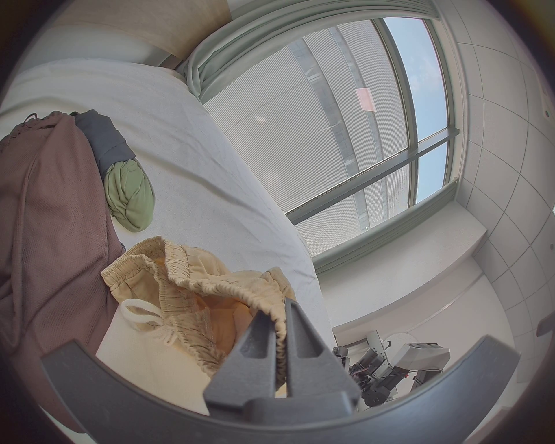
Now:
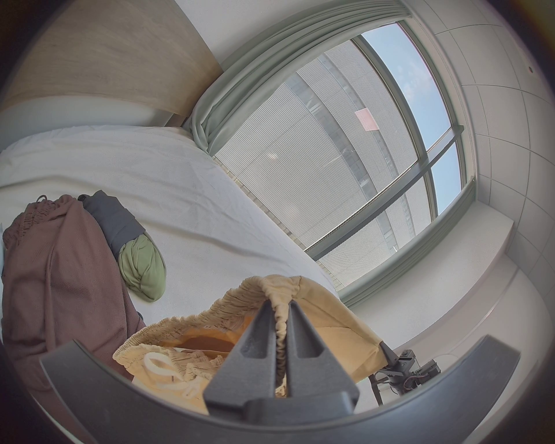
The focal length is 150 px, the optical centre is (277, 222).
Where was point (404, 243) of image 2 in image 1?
[376, 224]
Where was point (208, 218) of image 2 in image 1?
[196, 161]
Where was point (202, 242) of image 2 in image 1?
[191, 182]
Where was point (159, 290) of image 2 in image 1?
[146, 219]
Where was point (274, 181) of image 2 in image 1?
[262, 141]
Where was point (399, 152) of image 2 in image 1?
[387, 139]
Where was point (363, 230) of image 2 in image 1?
[339, 204]
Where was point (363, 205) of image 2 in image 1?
[343, 181]
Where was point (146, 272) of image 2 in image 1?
[134, 195]
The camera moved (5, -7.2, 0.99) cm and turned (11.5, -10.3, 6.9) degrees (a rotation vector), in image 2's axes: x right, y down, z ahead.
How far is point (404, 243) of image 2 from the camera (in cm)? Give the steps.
Match in image 1: (376, 224)
Lens distortion: too large to triangulate
Depth by eye: about 154.2 cm
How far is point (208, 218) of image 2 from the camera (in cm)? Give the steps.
Match in image 1: (196, 161)
Lens distortion: too large to triangulate
Depth by eye: about 54.3 cm
